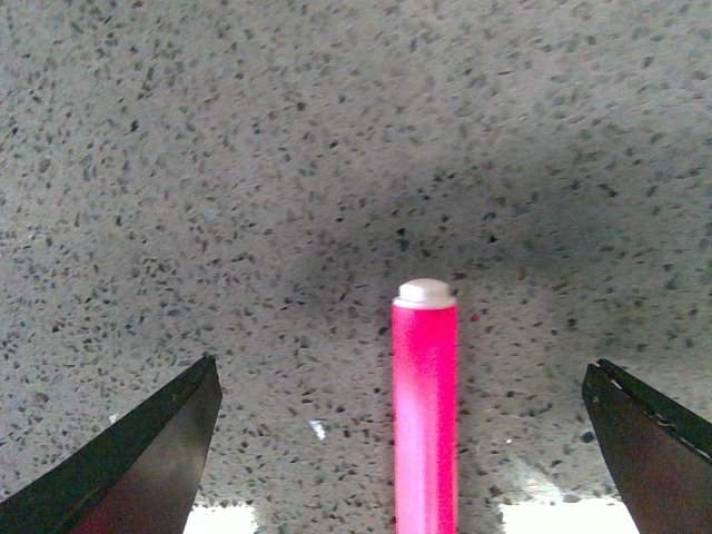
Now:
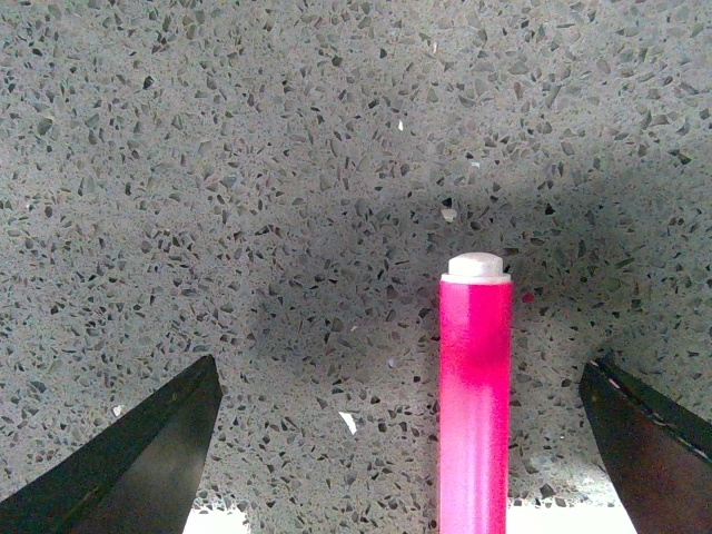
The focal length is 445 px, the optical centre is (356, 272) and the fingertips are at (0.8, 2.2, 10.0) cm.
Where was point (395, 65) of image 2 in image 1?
[352, 110]
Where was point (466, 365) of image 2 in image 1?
[415, 380]
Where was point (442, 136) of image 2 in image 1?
[395, 173]
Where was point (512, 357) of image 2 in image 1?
[459, 372]
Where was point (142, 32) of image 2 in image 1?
[129, 81]
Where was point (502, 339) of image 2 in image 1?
[447, 357]
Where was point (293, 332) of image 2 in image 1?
[266, 348]
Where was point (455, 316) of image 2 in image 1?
[405, 337]
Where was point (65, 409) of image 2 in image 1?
[66, 417]
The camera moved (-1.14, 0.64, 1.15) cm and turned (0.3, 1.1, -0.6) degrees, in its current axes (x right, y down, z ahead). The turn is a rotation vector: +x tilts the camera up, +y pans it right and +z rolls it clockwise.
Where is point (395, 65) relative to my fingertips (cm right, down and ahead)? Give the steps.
Same point in image 1: (352, 110)
Lens distortion: small
Corrected for the turn = (352, 110) rotated by (-0.3, -1.1, 0.6) degrees = (345, 113)
Parallax in x = 345 - 395 = -50 px
Pixels from centre = 345 - 356 = -11 px
Depth = (focal length * move right - pixels from centre * move ahead) / parallax = (445 * (-1.14) - (-11) * 1.15) / (-50) = (-507.3 - (-12.65)) / (-50) = -494.65 / (-50) = 9.9 cm
Right of the camera = (x - centre x) * depth / focal length = (395 - 356) * 9.9 / 445 = 0.9 cm
Down from the camera = (y - centre y) * depth / focal length = (65 - 272) * 9.9 / 445 = -4.6 cm
Offset = (right, down, depth) - fingertips = (0.9, -4.6, 9.9) - (0.8, 2.2, 10.0) = (0.1, -6.8, -0.1) cm
Is that point where the fingertips would close? no
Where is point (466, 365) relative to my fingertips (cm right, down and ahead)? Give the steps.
Same point in image 1: (415, 380)
Lens distortion: small
Corrected for the turn = (415, 380) rotated by (-0.3, -1.1, 0.6) degrees = (405, 383)
Parallax in x = 405 - 466 = -61 px
Pixels from centre = 405 - 356 = 49 px
Depth = (focal length * move right - pixels from centre * move ahead) / parallax = (445 * (-1.14) - 49 * 1.15) / (-61) = (-507.3 - 56.35) / (-61) = -563.65 / (-61) = 9.2 cm
Right of the camera = (x - centre x) * depth / focal length = (466 - 356) * 9.2 / 445 = 2.3 cm
Down from the camera = (y - centre y) * depth / focal length = (365 - 272) * 9.2 / 445 = 1.9 cm
Offset = (right, down, depth) - fingertips = (2.3, 1.9, 9.2) - (0.8, 2.2, 10.0) = (1.5, -0.3, -0.8) cm
Is that point where the fingertips would close? yes
